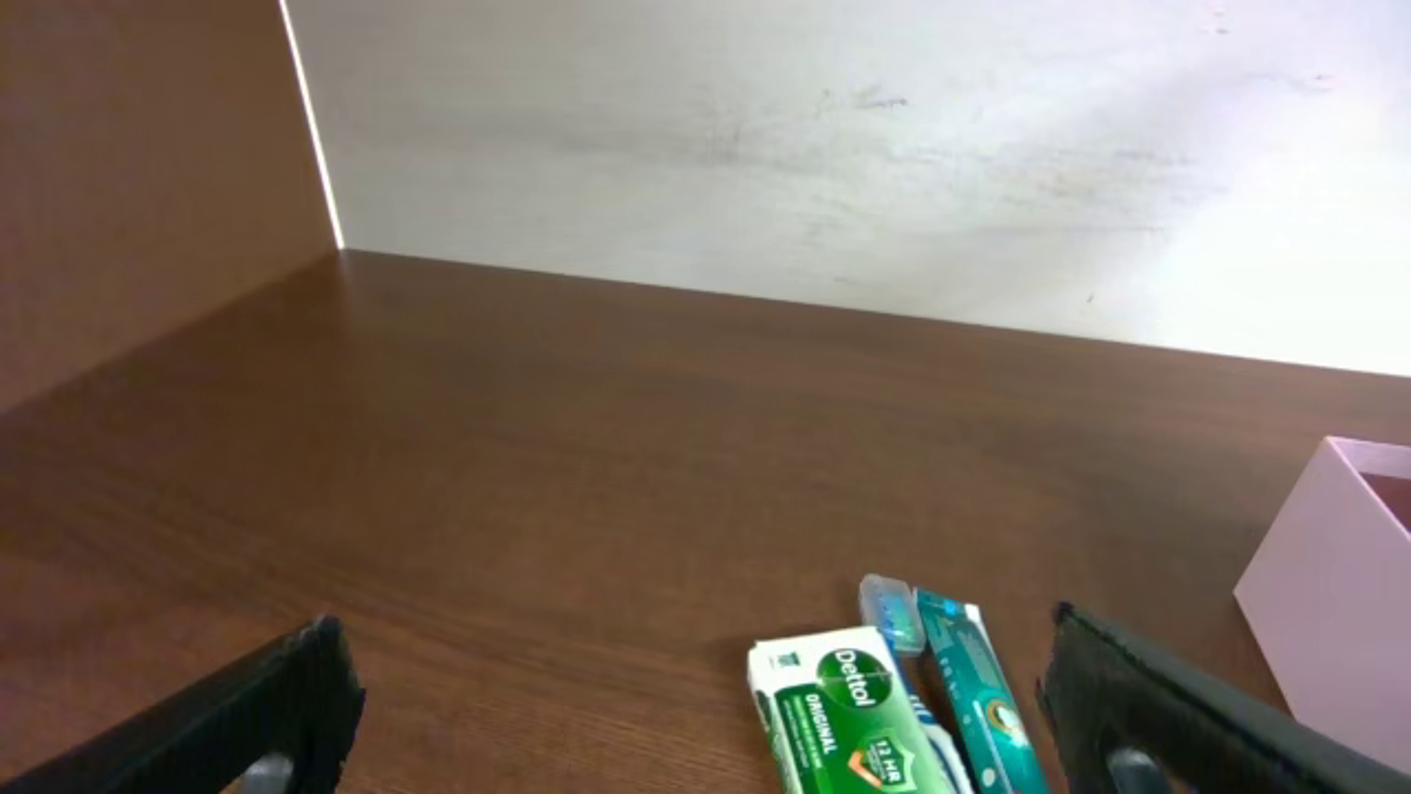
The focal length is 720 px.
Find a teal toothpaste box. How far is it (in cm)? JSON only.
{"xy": [1002, 757], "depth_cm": 24.7}
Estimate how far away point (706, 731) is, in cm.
27.6
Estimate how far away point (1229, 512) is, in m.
0.392
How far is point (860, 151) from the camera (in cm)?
57.3
